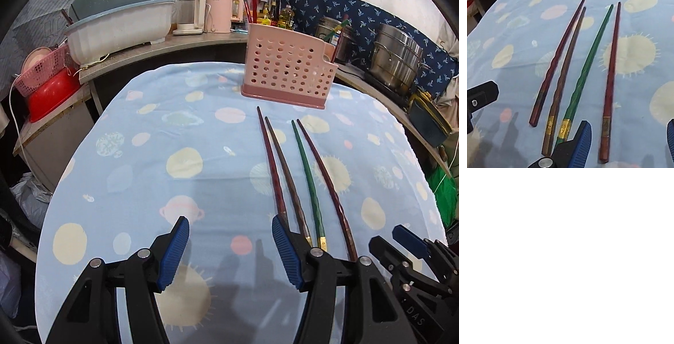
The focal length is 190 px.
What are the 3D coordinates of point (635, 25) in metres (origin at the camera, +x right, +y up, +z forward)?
(0.083, 0.077, 0.236)

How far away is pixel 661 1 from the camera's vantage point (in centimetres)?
25.1

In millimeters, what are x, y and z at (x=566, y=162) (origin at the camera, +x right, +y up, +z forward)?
(-4, -35, 83)

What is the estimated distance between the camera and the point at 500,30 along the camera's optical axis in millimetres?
369

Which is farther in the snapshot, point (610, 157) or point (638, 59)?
point (638, 59)

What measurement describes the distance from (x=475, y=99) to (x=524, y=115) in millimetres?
69

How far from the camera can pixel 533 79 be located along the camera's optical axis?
0.241 m

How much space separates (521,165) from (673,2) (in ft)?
0.946

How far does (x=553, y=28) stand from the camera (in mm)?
298

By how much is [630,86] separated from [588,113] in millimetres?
49

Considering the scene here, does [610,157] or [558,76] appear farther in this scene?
[558,76]

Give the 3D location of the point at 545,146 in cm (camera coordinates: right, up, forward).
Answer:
(-2.5, -5.6, 17.3)

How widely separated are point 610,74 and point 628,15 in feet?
0.367

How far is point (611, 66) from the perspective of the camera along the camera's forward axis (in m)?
0.206

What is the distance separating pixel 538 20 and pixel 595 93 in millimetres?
201

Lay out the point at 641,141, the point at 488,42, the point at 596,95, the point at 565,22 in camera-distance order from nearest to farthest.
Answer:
the point at 641,141, the point at 596,95, the point at 565,22, the point at 488,42

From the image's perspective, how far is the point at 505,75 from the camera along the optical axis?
0.881 feet

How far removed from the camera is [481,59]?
1.072ft

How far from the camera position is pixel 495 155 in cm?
19.2

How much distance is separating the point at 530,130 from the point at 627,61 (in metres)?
0.127

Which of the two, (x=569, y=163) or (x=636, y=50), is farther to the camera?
(x=636, y=50)

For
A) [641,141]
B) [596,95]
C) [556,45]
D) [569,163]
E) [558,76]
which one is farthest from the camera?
[556,45]

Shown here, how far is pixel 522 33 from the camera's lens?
0.323 metres
